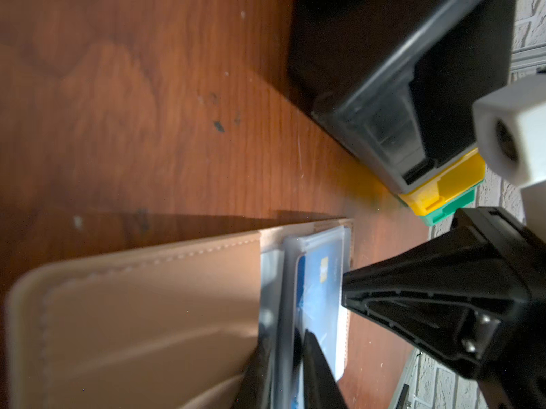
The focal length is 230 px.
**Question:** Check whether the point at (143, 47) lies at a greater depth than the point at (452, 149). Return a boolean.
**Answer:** False

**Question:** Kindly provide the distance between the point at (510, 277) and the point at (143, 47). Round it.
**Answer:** Just about 6 inches.

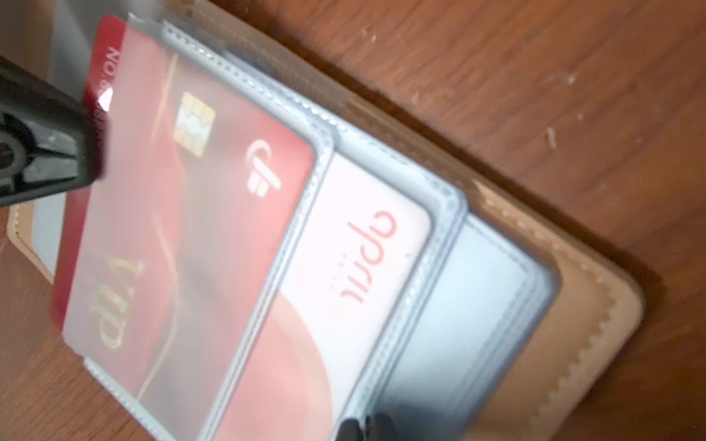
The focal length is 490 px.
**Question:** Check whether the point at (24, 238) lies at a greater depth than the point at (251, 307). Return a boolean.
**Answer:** True

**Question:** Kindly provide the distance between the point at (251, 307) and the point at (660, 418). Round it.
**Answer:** Just about 3 inches.

